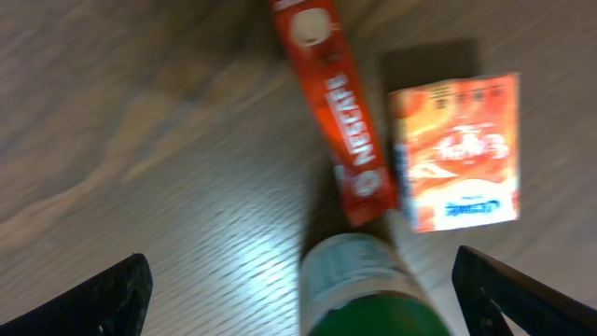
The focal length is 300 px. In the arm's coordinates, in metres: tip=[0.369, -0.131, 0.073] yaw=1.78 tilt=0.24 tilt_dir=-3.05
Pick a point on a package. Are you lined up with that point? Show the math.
Package: at (454, 115)
Spot straight below the gripper: (292, 200)
Error right in the picture: about 0.074 m
Error up in the picture: about 0.051 m
Picture right, in the arm's axes = (cos(yaw), sin(yaw)) = (cos(1.78), sin(1.78)) = (-0.208, 0.978)
Picture up, in the arm's axes = (-sin(yaw), cos(yaw)) = (-0.978, -0.208)
Move = error right * picture right + error up * picture up = 0.074 * (-0.208, 0.978) + 0.051 * (-0.978, -0.208) = (-0.065, 0.062) m
Goal = tip + move = (0.369, -0.131) + (-0.065, 0.062) = (0.304, -0.069) m
Distance to move = sqrt((-0.065)^2 + 0.062^2) = 0.090 m
Lined up (within 0.02 m)? 0.090 >= 0.02, so no
